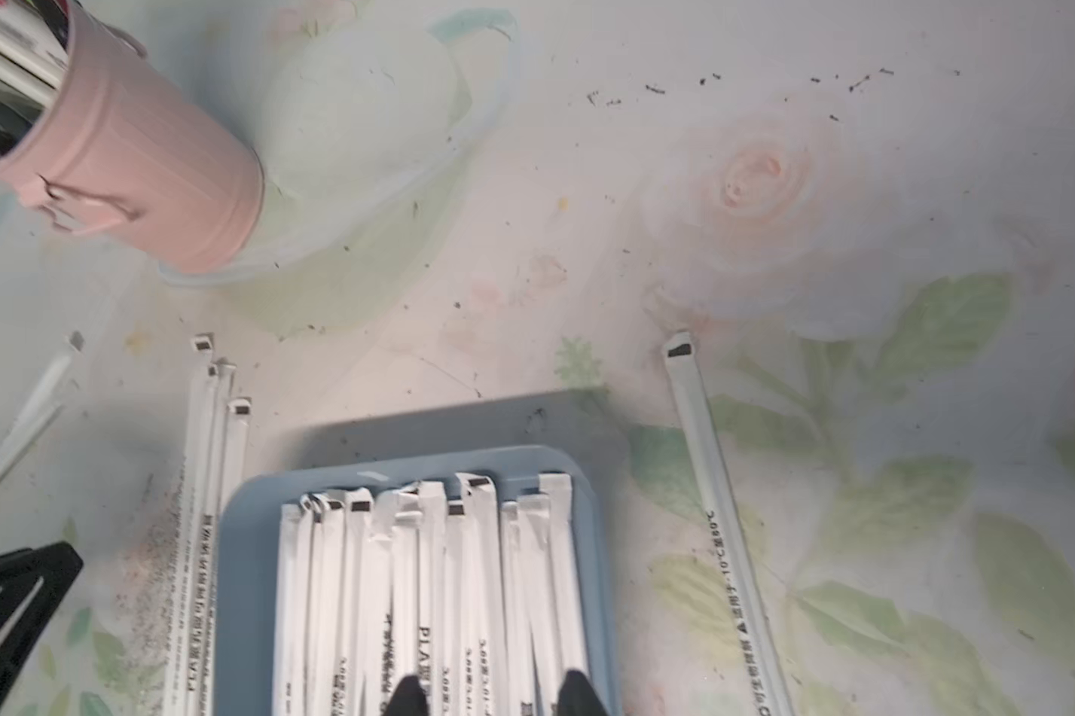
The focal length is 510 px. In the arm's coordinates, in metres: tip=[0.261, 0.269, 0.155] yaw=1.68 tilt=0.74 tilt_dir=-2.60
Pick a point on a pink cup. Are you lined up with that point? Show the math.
Pink cup: pixel (122, 165)
Going straight down, the gripper lands at: (593, 587)
Offset right in the image ≈ -0.219 m
Offset up in the image ≈ 0.190 m
Image right, in the arm's axes = (cos(yaw), sin(yaw)) = (cos(1.68), sin(1.68)) = (-0.109, 0.994)
Image up, in the arm's axes = (-sin(yaw), cos(yaw)) = (-0.994, -0.109)
Move = offset right × image right + offset up × image up = -0.219 × (-0.109, 0.994) + 0.190 × (-0.994, -0.109) = (-0.165, -0.238) m
Goal = tip + move = (0.261, 0.269) + (-0.165, -0.238) = (0.096, 0.031) m
Length of the move = √((-0.165)² + (-0.238)²) = 0.290 m
Lined up (within 0.02 m)? 0.290 ≥ 0.02, so no
